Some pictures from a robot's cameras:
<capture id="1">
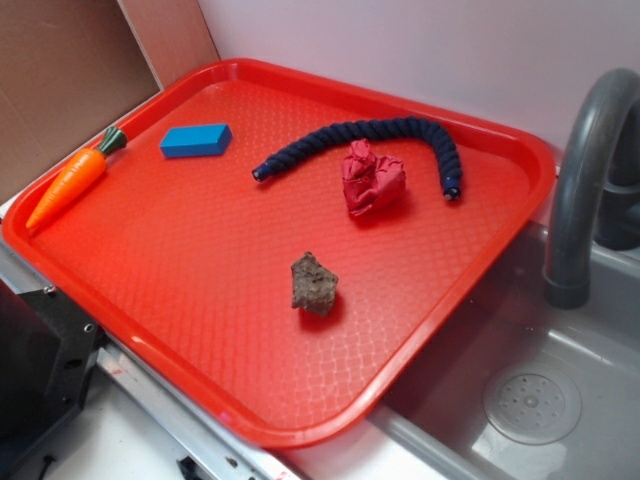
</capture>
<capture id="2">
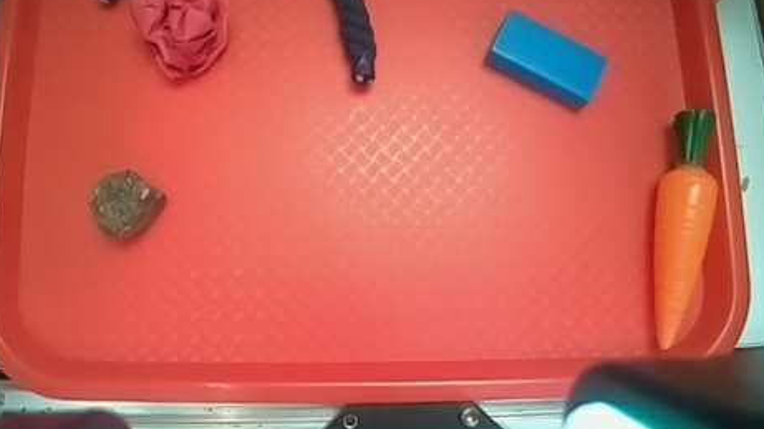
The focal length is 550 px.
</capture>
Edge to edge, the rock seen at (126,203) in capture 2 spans 0.033 m.
